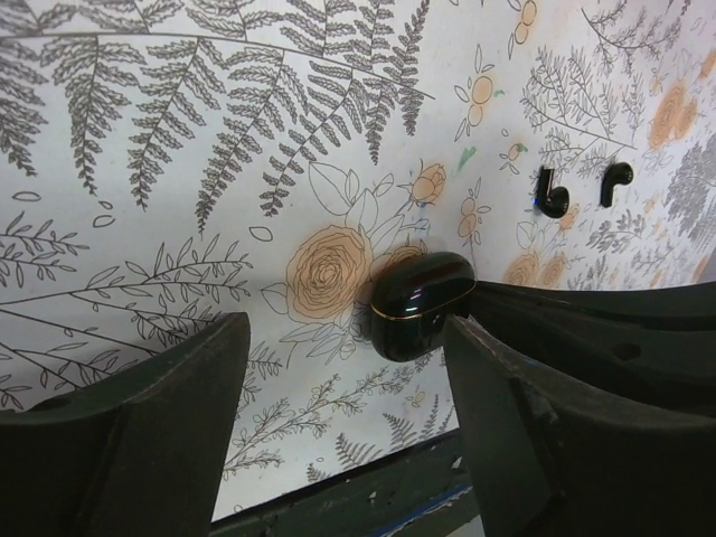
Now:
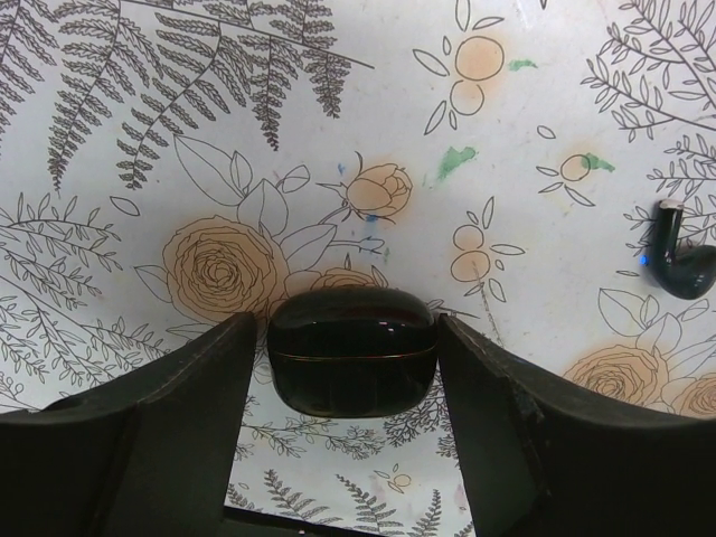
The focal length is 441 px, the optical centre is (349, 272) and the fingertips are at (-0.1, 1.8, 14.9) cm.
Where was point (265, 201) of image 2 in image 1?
[364, 206]
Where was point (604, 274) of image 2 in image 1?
[520, 214]
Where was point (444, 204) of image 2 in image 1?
[459, 186]
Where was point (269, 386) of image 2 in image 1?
[350, 358]
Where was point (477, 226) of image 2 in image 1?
[472, 197]
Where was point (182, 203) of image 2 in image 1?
[307, 220]
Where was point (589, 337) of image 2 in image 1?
[511, 255]
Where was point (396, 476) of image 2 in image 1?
[417, 395]
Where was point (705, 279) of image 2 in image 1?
[566, 205]
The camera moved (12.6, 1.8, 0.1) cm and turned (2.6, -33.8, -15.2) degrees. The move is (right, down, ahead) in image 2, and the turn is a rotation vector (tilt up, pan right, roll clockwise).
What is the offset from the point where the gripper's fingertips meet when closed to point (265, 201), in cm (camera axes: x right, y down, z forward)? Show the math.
In image 1: (364, 206)
Lens distortion: small
Corrected for the turn = (364, 206) rotated by (-2.6, 33.8, 15.2) degrees = (682, 262)
Shift in x = 682 - 265 = 417 px
Pixels from centre = 682 - 349 = 333 px
Depth = (focal length × move right - pixels from centre × move ahead) / shift = (441 × 12.6 - 333 × 0.1) / 417 = (5556.6 - 33.3) / 417 = 5523.3 / 417 = 13.2 cm
Right of the camera = (x - centre x) × depth / focal length = (265 - 349) × 13.2 / 441 = -2.5 cm
Down from the camera = (y - centre y) × depth / focal length = (201 - 272) × 13.2 / 441 = -2.1 cm
Offset = (right, down, depth) - fingertips = (-2.5, -2.1, 13.2) - (-0.1, 1.8, 14.9) = (-2.4, -3.9, -1.7) cm
Between the fingers? no
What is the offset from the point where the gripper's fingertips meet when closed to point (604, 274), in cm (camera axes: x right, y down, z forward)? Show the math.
In image 1: (520, 214)
Lens distortion: small
Corrected for the turn = (520, 214) rotated by (-2.6, 33.8, 15.2) degrees = (989, 331)
Shift in x = 989 - 604 = 385 px
Pixels from centre = 989 - 349 = 640 px
Depth = (focal length × move right - pixels from centre × move ahead) / shift = (441 × 12.6 - 640 × 0.1) / 385 = (5556.6 - 64) / 385 = 5492.6 / 385 = 14.3 cm
Right of the camera = (x - centre x) × depth / focal length = (604 - 349) × 14.3 / 441 = 8.3 cm
Down from the camera = (y - centre y) × depth / focal length = (274 - 272) × 14.3 / 441 = 0.1 cm
Offset = (right, down, depth) - fingertips = (8.3, 0.1, 14.3) - (-0.1, 1.8, 14.9) = (8.4, -1.7, -0.6) cm
Between the fingers? no
